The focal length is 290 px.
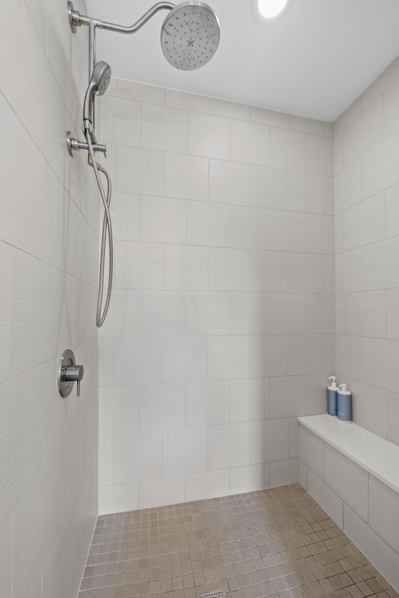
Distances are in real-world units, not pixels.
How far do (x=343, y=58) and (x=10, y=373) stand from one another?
1.78 m

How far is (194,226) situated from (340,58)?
995 millimetres

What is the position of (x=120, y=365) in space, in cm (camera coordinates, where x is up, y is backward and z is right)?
(-32, -138, -37)

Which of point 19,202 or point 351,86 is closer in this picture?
point 19,202

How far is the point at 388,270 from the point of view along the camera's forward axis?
1355mm

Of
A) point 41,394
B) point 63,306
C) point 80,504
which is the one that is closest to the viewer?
point 41,394

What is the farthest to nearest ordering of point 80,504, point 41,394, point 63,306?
point 80,504 → point 63,306 → point 41,394

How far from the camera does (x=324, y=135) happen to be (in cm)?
173

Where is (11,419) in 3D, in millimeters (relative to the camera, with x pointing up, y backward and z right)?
(-215, -516, -334)

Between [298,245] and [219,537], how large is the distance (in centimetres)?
146

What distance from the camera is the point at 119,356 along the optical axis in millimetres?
1377

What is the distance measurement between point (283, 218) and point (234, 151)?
448mm

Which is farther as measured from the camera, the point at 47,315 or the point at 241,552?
the point at 241,552

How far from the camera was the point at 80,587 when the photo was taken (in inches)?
39.8

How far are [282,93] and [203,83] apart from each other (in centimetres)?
42

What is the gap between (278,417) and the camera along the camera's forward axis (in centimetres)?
158

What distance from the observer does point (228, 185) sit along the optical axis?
154 cm

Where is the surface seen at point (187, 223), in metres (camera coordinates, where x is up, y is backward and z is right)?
(0.38, -1.47, -0.06)

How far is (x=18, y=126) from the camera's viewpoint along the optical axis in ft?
1.76

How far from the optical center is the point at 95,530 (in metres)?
1.26

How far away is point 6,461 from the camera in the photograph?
1.62ft

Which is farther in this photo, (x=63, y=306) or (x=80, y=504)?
(x=80, y=504)

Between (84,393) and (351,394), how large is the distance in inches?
53.4
